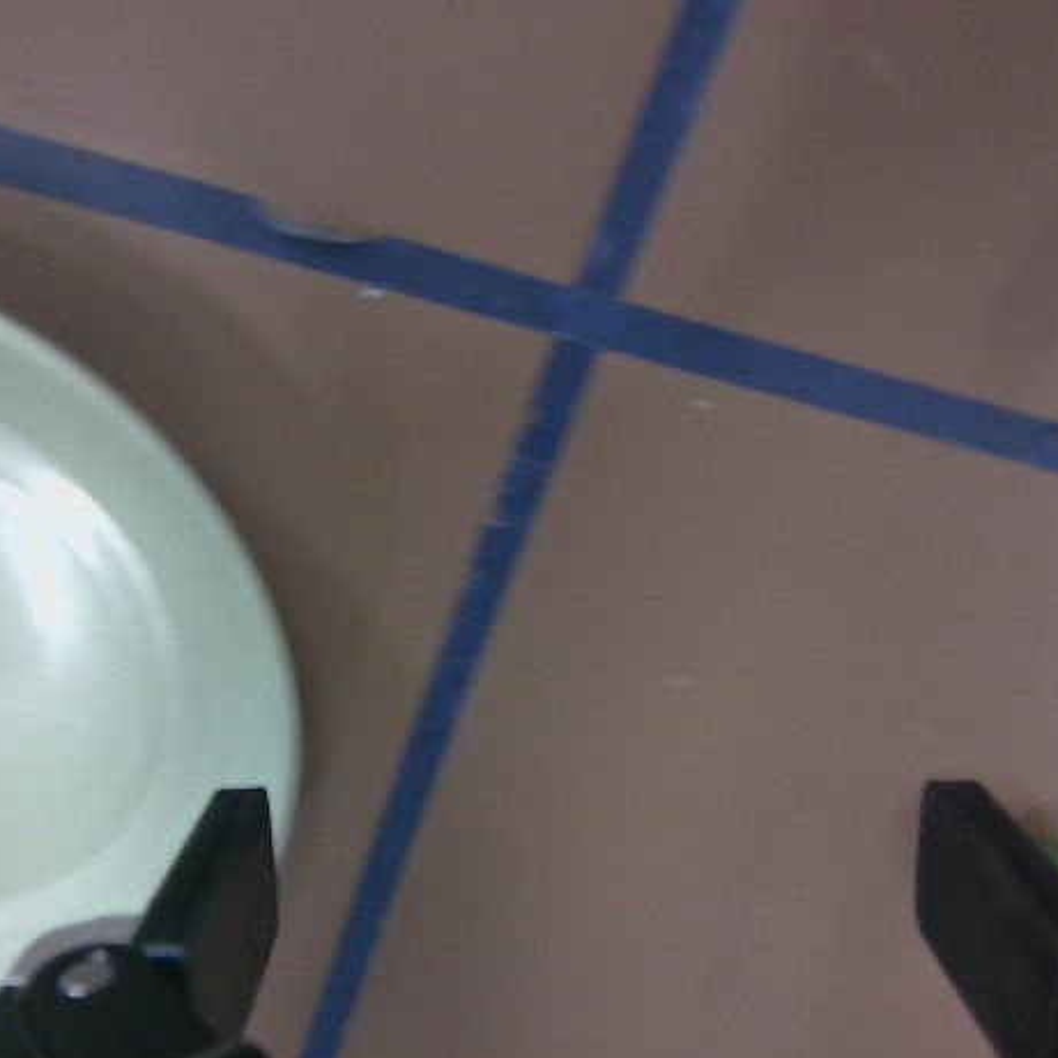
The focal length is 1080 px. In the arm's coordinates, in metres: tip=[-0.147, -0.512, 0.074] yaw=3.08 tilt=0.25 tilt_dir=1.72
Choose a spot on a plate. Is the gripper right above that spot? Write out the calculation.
Plate: at (24, 656)
Spot straight below the gripper: (557, 576)
Offset right in the picture ~ -0.111 m
Offset up in the picture ~ -0.011 m
Picture right, in the arm's axes = (cos(yaw), sin(yaw)) = (cos(3.08), sin(3.08)) = (-0.998, 0.062)
Picture up, in the arm's axes = (-sin(yaw), cos(yaw)) = (-0.062, -0.998)
Move = offset right * picture right + offset up * picture up = -0.111 * (-0.998, 0.062) + (-0.011) * (-0.062, -0.998) = (0.111, 0.004) m
Target = tip + move = (-0.147, -0.512) + (0.111, 0.004) = (-0.036, -0.508) m
Distance to move = sqrt(0.111**2 + 0.004**2) = 0.111 m
Lined up (within 0.02 m)? 0.111 >= 0.02, so no
